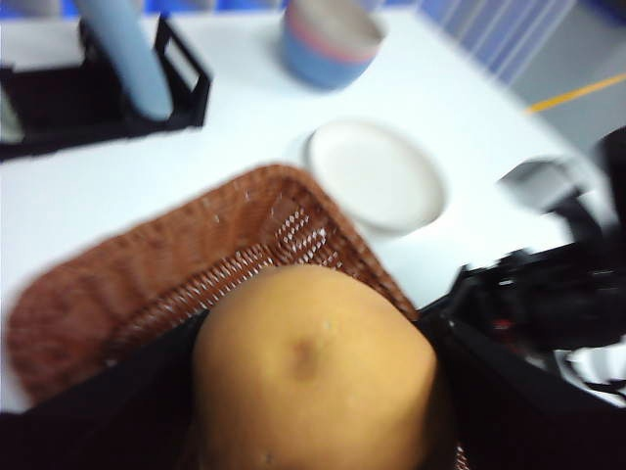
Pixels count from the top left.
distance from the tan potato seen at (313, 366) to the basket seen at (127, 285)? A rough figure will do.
They're about 265 mm apart.
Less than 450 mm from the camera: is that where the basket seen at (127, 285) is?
yes
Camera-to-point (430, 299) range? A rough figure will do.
About 535 mm from the camera.
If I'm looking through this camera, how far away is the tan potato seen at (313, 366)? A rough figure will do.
89 mm from the camera.
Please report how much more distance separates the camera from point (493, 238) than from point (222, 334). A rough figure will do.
It's 548 mm farther away.
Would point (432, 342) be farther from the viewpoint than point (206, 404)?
yes
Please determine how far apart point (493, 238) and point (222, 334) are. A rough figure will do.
approx 613 mm
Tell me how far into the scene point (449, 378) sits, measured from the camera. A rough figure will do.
That's 116 mm.
